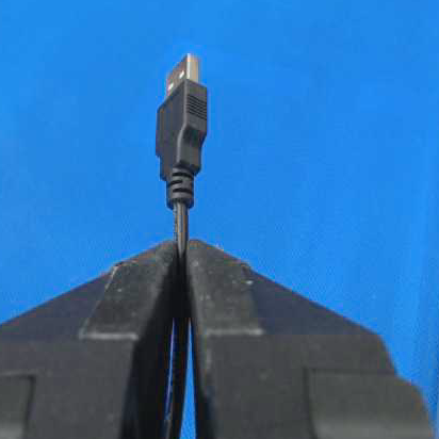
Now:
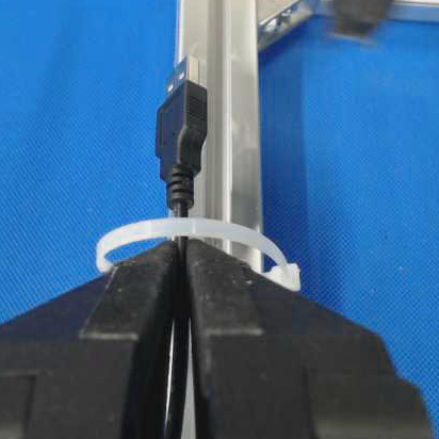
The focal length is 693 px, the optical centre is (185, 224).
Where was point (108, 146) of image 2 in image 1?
[390, 245]
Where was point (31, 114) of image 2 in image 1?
[324, 203]
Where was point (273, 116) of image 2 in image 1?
out of view
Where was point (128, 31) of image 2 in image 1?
[411, 142]
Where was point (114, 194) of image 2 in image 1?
[394, 290]
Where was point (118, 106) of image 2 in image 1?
[401, 209]
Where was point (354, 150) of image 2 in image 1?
out of view
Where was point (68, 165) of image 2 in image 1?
[355, 256]
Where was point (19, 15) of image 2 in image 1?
[317, 111]
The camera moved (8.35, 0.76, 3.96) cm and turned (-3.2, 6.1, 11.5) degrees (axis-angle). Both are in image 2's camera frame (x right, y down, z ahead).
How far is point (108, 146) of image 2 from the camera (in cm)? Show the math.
Match in image 1: (390, 245)
Lens distortion: small
Without the rotation = (390, 245) rotated by (3.2, -6.1, -11.5) degrees = (309, 173)
Disparity in x = 309 - 108 = 201 px
Pixels from centre = 309 - 185 = 124 px
Depth = (focal length * move right - pixels from centre * move ahead) / disparity = (693 * 8.35 - 124 * 3.96) / 201 = (5786.55 - 491.04) / 201 = 5295.51 / 201 = 26.3 cm
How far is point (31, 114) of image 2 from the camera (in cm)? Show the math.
Match in image 1: (324, 203)
Lens distortion: small
Without the rotation = (324, 203) rotated by (3.2, -6.1, -11.5) degrees = (239, 145)
Disparity in x = 239 - 31 = 208 px
Pixels from centre = 239 - 185 = 54 px
Depth = (focal length * move right - pixels from centre * move ahead) / disparity = (693 * 8.35 - 54 * 3.96) / 208 = (5786.55 - 213.84) / 208 = 5572.71 / 208 = 26.8 cm
